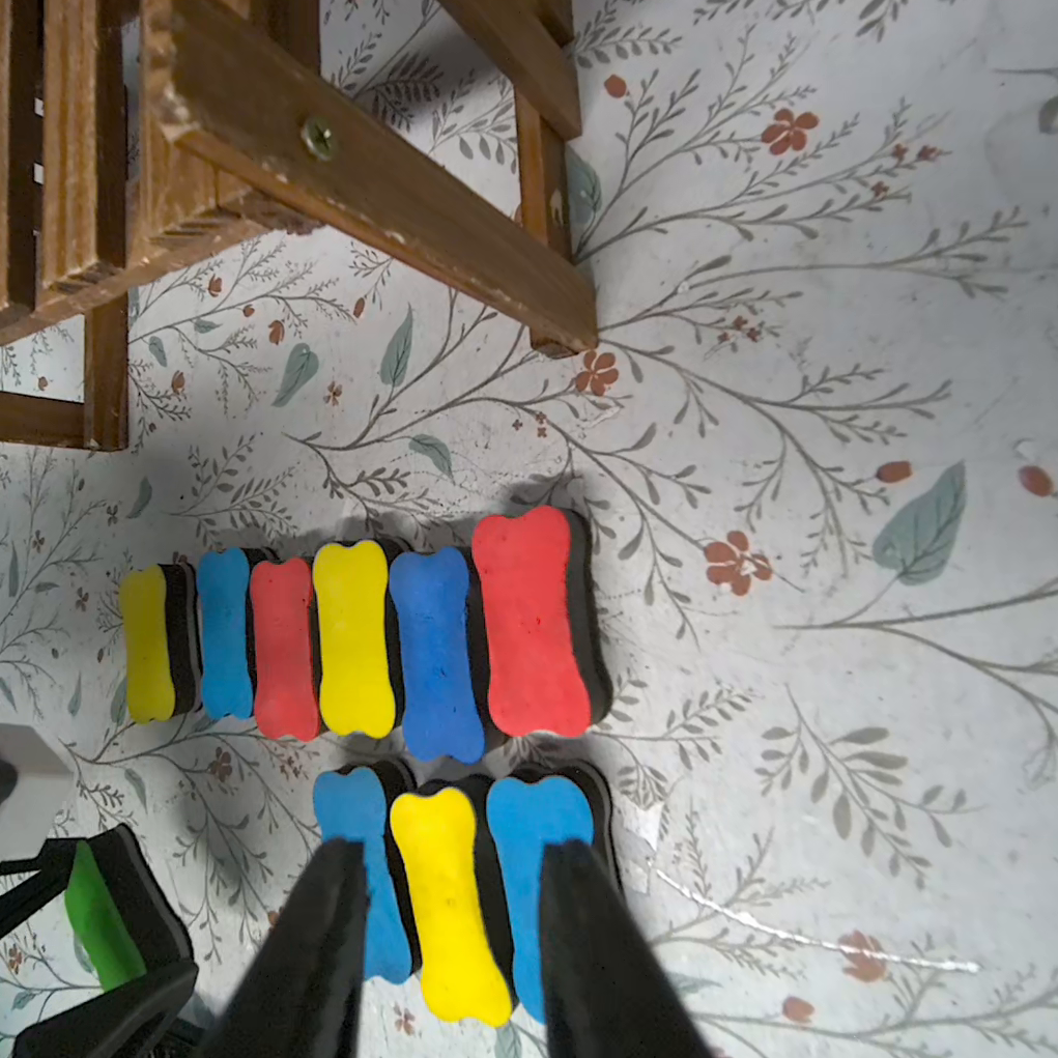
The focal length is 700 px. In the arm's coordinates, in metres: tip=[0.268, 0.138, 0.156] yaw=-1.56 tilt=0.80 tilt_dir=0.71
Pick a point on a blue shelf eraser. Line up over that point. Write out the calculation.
Blue shelf eraser: pixel (230, 565)
Going straight down, the gripper lands at: (726, 701)
Error right in the picture: about -0.212 m
Error up in the picture: about 0.038 m
Picture right, in the arm's axes = (cos(yaw), sin(yaw)) = (cos(-1.56), sin(-1.56)) = (0.011, -1.000)
Picture up, in the arm's axes = (-sin(yaw), cos(yaw)) = (1.000, 0.011)
Move = error right * picture right + error up * picture up = -0.212 * (0.011, -1.000) + 0.038 * (1.000, 0.011) = (0.036, 0.212) m
Target = tip + move = (0.268, 0.138) + (0.036, 0.212) = (0.304, 0.350) m
Length of the move = sqrt(0.036^2 + 0.212^2) = 0.215 m
Lined up already (within 0.02 m)? 0.215 >= 0.02, so no
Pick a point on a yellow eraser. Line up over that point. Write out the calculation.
Yellow eraser: pixel (464, 984)
Going straight down, the gripper lands at: (726, 701)
Error right in the picture: about -0.085 m
Error up in the picture: about -0.094 m
Picture right, in the arm's axes = (cos(yaw), sin(yaw)) = (cos(-1.56), sin(-1.56)) = (0.011, -1.000)
Picture up, in the arm's axes = (-sin(yaw), cos(yaw)) = (1.000, 0.011)
Move = error right * picture right + error up * picture up = -0.085 * (0.011, -1.000) + (-0.094) * (1.000, 0.011) = (-0.095, 0.084) m
Target = tip + move = (0.268, 0.138) + (-0.095, 0.084) = (0.173, 0.222) m
Length of the move = sqrt((-0.095)^2 + 0.084^2) = 0.127 m
Lined up already (within 0.02 m)? 0.127 >= 0.02, so no
